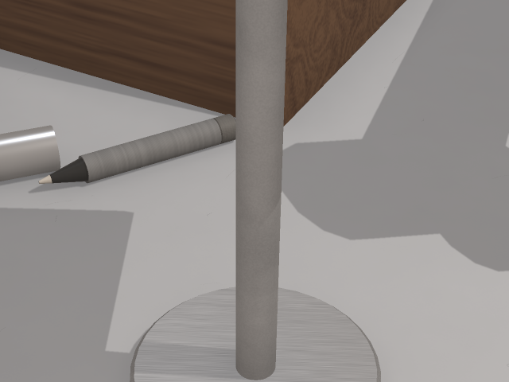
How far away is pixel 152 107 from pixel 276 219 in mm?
272

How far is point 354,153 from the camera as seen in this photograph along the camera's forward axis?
609mm

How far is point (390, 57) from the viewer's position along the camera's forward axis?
0.710 metres

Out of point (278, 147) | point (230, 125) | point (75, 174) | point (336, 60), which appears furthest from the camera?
point (336, 60)

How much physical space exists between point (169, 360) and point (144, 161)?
0.538ft

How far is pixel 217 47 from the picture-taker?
0.619 metres

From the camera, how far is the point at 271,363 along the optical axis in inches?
17.46

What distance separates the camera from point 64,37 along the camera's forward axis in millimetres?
677

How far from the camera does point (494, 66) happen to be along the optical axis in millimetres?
701

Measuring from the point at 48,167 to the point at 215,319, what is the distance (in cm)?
16.1

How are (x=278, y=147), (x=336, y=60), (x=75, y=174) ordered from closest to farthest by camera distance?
(x=278, y=147)
(x=75, y=174)
(x=336, y=60)

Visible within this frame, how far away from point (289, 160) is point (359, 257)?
9.8cm

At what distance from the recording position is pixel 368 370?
451 millimetres

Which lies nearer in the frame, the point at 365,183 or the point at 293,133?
the point at 365,183

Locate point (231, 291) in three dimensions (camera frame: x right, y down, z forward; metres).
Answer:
(-0.012, 0.050, 0.493)

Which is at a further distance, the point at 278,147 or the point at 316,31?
the point at 316,31

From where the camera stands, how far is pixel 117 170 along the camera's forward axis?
57.9 cm

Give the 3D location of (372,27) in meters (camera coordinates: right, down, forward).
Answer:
(0.086, -0.120, 0.733)

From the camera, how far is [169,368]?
45.0 centimetres

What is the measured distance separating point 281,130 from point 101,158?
22.1 cm

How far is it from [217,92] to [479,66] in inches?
7.61

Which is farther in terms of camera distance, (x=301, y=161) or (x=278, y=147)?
(x=301, y=161)

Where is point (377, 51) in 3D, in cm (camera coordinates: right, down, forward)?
(8.8, -10.0, 71.7)
